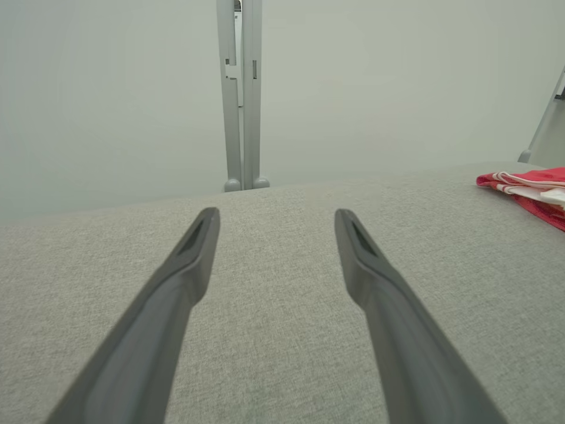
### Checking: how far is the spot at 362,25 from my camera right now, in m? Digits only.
0.59

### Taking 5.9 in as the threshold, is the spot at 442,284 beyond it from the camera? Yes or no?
yes

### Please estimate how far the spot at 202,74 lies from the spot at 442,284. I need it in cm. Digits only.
54

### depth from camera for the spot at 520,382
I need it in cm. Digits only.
18

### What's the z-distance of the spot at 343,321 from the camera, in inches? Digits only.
8

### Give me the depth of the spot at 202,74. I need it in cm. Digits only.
55

